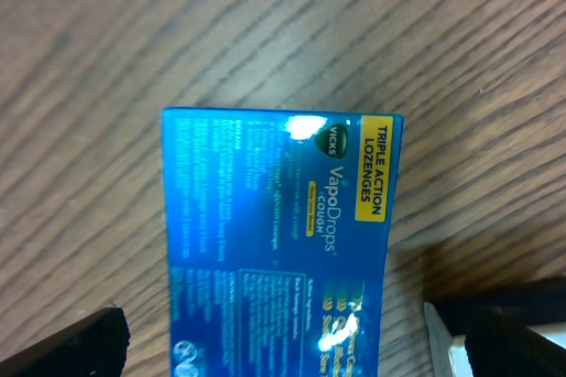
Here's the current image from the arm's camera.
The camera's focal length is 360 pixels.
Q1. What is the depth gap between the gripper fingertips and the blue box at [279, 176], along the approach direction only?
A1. 0.041 m.

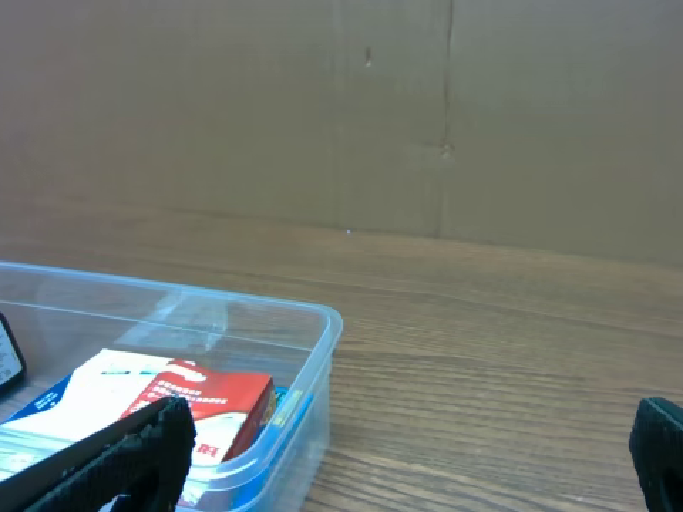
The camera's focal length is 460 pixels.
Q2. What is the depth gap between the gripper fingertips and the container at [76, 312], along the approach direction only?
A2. 0.221 m.

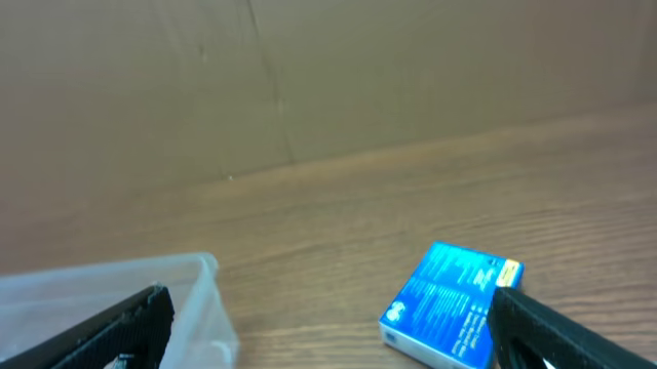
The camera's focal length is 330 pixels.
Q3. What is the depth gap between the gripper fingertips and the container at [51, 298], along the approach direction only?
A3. 0.177 m.

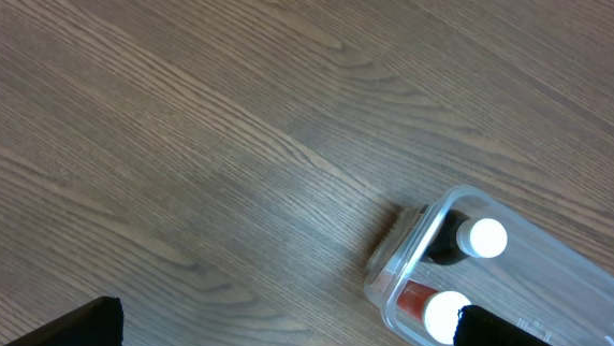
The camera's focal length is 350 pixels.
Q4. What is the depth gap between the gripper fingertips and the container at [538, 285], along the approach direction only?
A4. 0.228 m.

